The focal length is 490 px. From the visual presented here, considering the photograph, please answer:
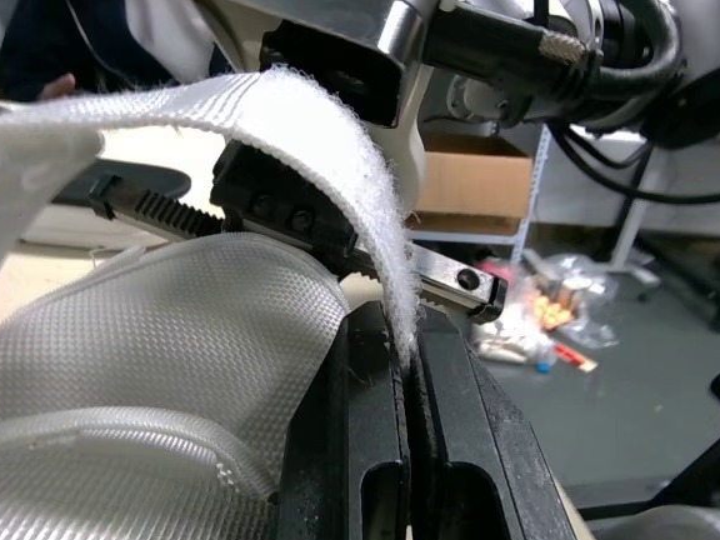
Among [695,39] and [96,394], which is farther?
[695,39]

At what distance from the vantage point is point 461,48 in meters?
0.107

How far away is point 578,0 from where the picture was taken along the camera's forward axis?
8.76 inches

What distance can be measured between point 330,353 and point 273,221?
4.7cm

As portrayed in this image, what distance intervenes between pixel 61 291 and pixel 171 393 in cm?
3.8

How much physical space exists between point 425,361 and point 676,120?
248mm

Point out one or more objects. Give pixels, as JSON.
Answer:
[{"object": "white hook-and-loop strap", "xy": [319, 116]}]

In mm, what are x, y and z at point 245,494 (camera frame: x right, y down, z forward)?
(-18, 36, 77)

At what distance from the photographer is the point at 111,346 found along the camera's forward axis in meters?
0.095

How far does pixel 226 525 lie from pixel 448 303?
0.080m

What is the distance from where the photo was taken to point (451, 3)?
101mm

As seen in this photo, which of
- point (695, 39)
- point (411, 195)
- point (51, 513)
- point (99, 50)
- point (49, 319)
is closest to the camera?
point (51, 513)

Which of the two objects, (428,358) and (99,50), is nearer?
(428,358)

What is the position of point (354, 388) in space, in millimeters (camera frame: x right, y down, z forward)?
(-1, 16, 66)

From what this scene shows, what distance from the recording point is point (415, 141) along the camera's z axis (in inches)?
4.93

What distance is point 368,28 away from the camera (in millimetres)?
82

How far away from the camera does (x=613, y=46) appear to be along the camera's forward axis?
23.1cm

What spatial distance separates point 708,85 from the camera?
231mm
